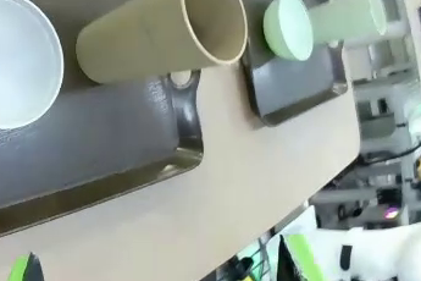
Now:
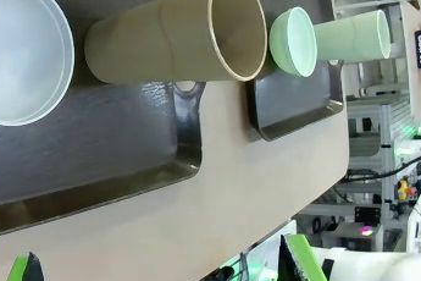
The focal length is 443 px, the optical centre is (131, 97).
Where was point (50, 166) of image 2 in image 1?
[53, 167]
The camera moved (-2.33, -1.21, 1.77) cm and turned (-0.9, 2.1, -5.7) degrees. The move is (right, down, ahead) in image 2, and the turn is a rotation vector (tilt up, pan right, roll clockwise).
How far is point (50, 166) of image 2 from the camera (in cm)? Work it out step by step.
Match in image 1: (53, 167)
Lens distortion: small
With the camera's turn undone = (53, 167) rotated by (0.9, -2.1, 5.7) degrees = (30, 151)
Shift in x = 30 - 50 = -20 px
Pixels from centre = 30 - 131 = -101 px
Depth = (focal length * move right - pixels from centre * move ahead) / shift = (443 * (-2.33) - (-101) * 1.77) / (-20) = (-1032.19 - (-178.77)) / (-20) = -853.42 / (-20) = 42.7 cm
